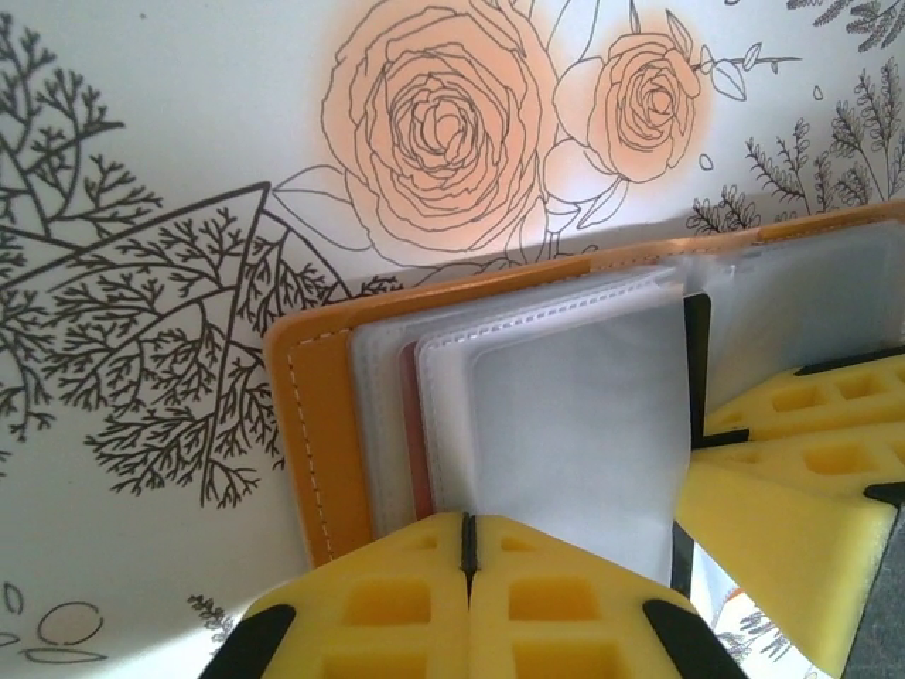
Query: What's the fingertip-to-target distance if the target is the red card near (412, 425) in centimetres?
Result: 2.3 cm
